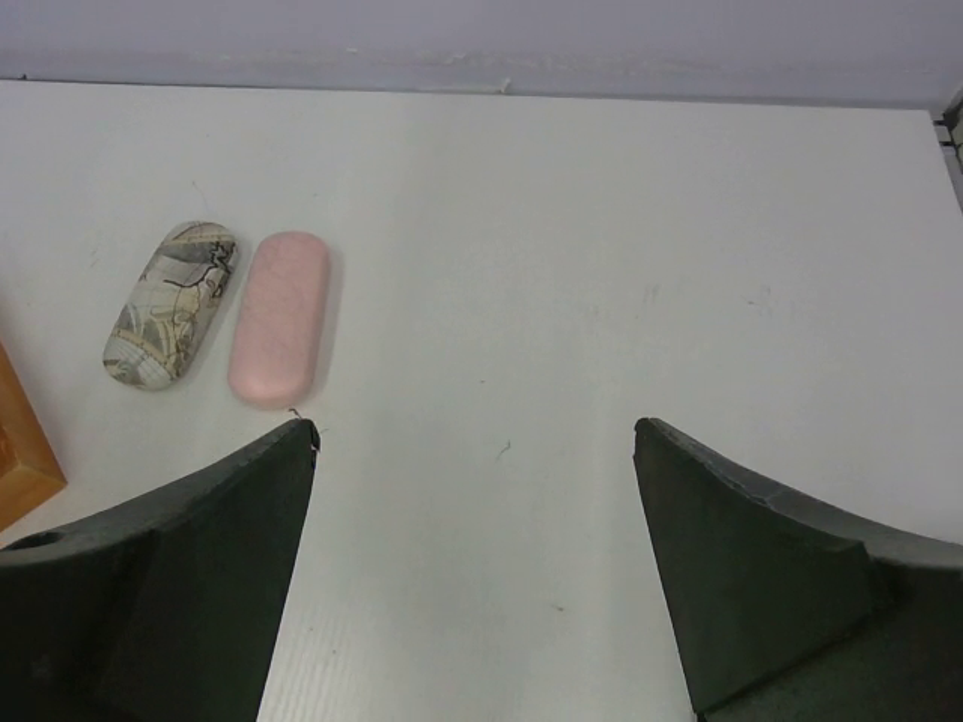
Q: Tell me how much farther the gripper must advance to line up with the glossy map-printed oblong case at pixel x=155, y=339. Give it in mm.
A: Close to 218 millimetres.
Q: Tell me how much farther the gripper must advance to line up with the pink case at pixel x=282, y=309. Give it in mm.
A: Close to 238 millimetres.
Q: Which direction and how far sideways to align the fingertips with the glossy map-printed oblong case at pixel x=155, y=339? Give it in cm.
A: About 24.9 centimetres to the left.
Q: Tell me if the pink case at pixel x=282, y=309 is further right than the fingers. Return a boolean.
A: false
